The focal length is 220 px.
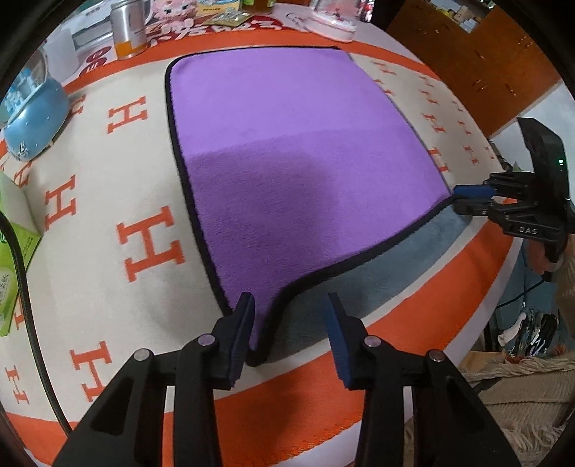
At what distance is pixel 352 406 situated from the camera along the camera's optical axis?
136 millimetres

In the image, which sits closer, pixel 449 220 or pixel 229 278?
pixel 229 278

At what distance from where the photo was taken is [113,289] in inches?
4.64

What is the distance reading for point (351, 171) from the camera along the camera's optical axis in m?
0.19

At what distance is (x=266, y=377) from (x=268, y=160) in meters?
0.16

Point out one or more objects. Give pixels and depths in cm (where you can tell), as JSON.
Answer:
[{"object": "metal can", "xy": [129, 30]}, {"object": "purple towel", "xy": [298, 168], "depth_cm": 17.3}]

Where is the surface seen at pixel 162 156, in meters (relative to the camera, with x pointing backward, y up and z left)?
(-0.151, 0.072, 0.101)

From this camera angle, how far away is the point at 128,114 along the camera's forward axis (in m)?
0.15

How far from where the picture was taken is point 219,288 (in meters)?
0.14

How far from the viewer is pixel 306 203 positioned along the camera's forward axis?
16.6cm

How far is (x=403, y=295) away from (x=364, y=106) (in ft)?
0.72

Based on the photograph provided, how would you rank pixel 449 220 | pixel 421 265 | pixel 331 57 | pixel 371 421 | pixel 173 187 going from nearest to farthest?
pixel 371 421, pixel 173 187, pixel 421 265, pixel 449 220, pixel 331 57

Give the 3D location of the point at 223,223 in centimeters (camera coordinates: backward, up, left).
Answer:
(-14.7, 1.4, 4.3)

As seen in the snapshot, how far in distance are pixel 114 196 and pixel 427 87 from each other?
598 mm

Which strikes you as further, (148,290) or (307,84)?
(307,84)

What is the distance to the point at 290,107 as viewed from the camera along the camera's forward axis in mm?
191

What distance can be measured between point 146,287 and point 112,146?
13.6 cm

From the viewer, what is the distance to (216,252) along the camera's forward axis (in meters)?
0.14
